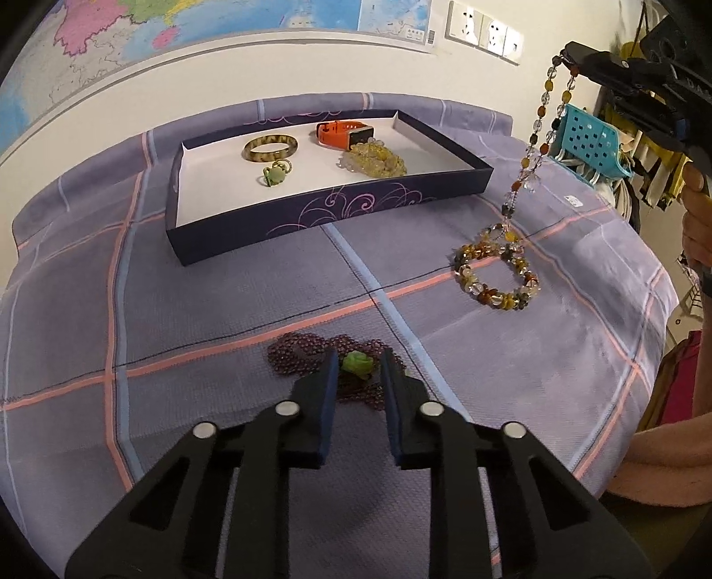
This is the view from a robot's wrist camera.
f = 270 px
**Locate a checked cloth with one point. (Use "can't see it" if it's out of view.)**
(200, 311)

